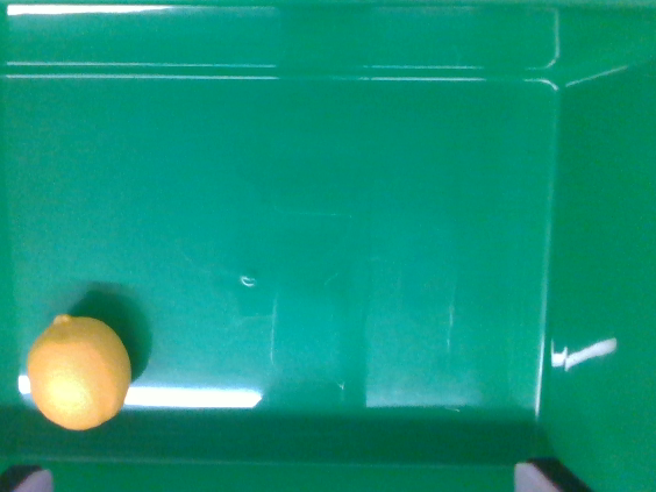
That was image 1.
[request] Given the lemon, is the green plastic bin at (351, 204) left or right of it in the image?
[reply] right
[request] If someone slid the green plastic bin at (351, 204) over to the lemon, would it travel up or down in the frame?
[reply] down
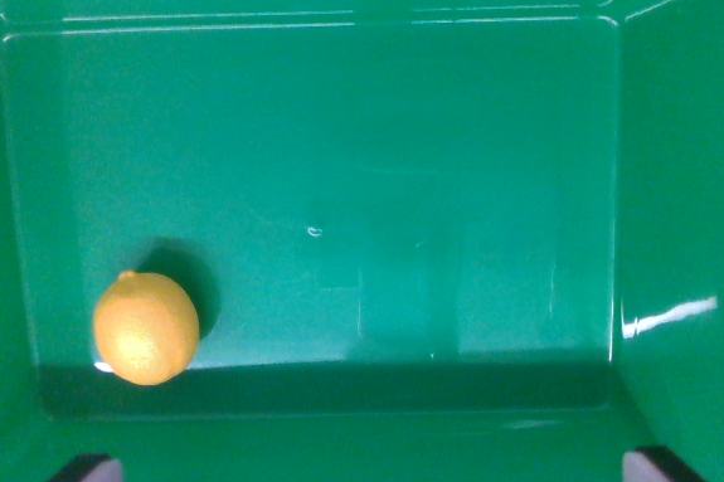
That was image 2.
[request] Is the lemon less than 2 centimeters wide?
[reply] No.
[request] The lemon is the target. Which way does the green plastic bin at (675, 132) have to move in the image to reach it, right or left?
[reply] left
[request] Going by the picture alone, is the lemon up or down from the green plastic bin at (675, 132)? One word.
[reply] down
